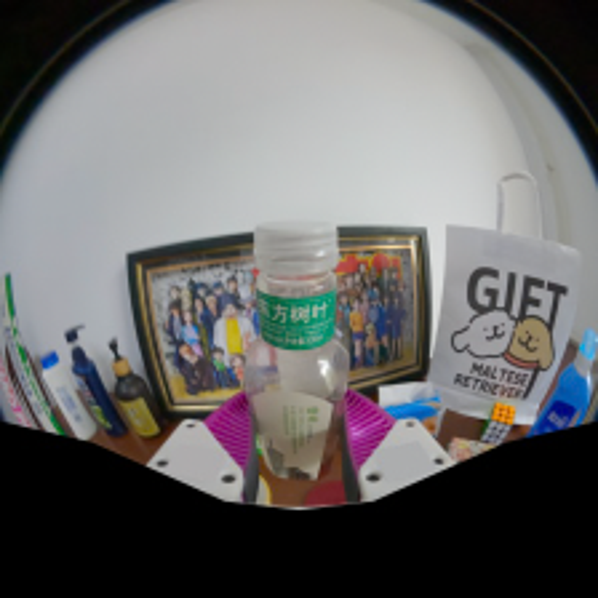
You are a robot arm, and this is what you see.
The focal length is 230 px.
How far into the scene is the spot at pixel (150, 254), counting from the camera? 34.5 cm
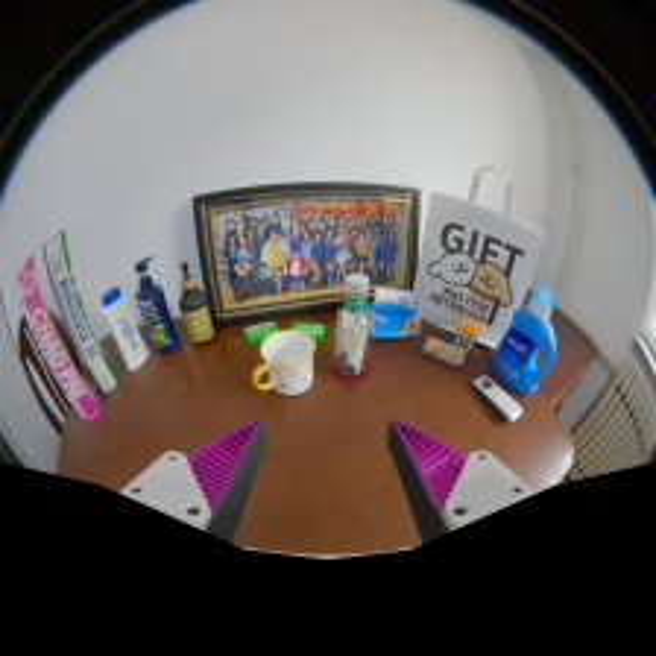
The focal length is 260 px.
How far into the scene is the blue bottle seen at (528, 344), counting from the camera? 42.2 cm
